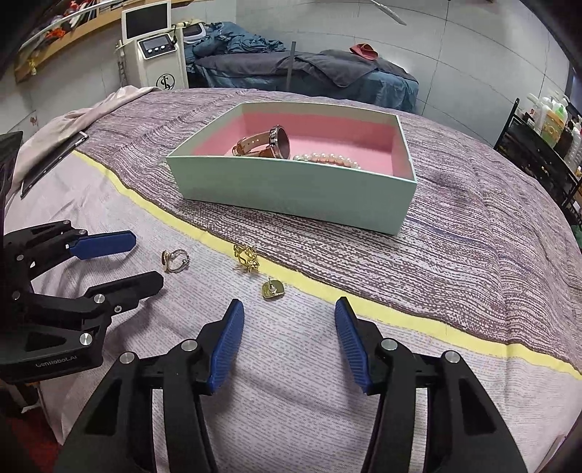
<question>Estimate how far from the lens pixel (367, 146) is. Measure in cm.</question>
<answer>23.8 cm</answer>
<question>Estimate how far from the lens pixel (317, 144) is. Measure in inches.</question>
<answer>9.6 in</answer>
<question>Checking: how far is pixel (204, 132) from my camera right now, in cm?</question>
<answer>19.7 cm</answer>
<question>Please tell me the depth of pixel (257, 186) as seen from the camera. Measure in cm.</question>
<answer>15.8 cm</answer>
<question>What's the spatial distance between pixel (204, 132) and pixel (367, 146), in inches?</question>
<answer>7.3 in</answer>
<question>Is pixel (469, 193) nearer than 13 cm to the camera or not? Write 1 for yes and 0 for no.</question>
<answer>0</answer>
